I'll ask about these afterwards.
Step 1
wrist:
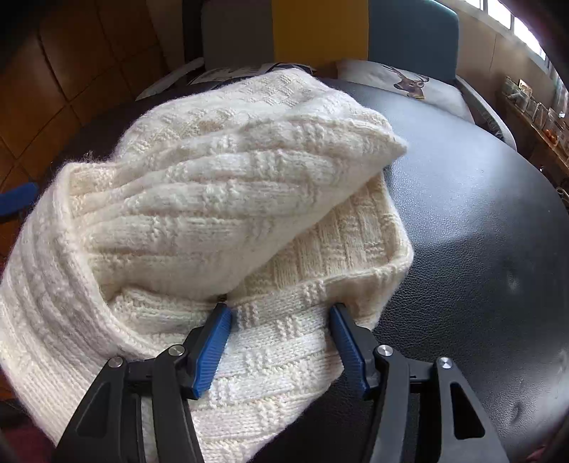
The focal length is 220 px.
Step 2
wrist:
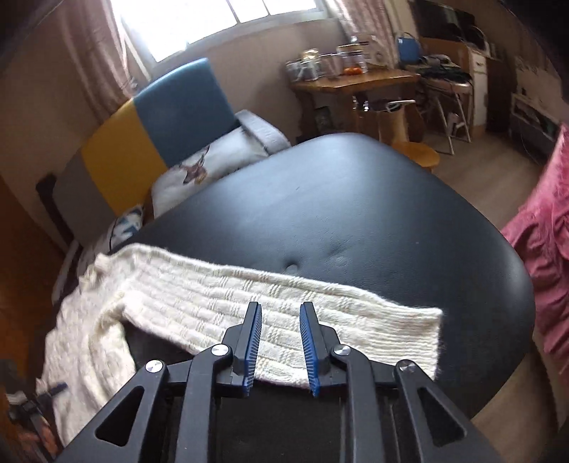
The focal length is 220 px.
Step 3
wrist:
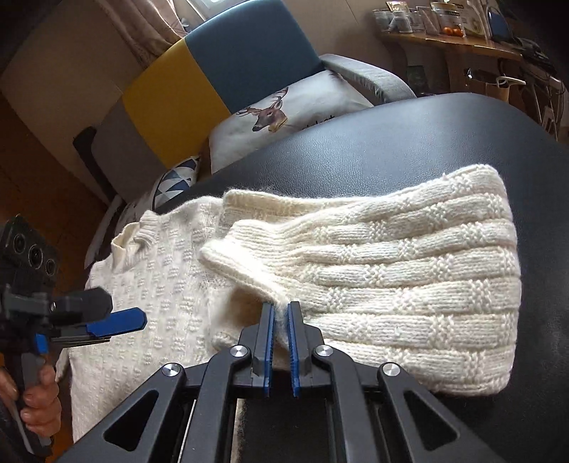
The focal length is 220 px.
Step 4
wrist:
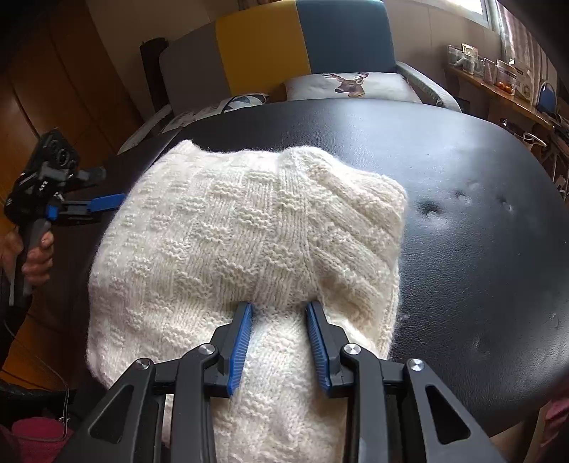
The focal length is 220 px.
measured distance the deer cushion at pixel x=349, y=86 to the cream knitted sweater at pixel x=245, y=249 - 758 millimetres
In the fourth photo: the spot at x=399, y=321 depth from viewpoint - 139 millimetres
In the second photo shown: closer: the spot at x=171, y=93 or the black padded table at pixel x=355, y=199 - The black padded table at pixel x=355, y=199
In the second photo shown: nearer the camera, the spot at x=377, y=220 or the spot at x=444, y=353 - The spot at x=444, y=353
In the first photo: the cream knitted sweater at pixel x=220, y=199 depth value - 110 millimetres
